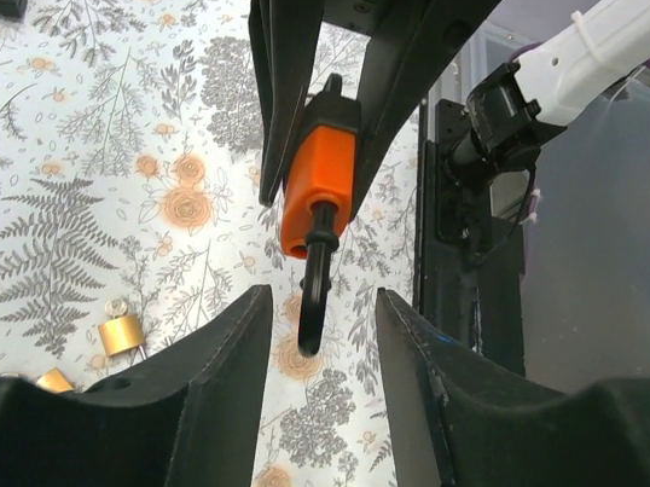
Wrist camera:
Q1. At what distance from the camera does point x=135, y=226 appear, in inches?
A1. 16.6

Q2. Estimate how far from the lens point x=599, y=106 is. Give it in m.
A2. 0.710

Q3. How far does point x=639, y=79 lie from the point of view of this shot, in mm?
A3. 774

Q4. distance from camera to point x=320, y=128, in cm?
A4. 15.2

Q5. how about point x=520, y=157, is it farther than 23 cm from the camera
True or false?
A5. true

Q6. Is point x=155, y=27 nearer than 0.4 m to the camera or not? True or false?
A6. false

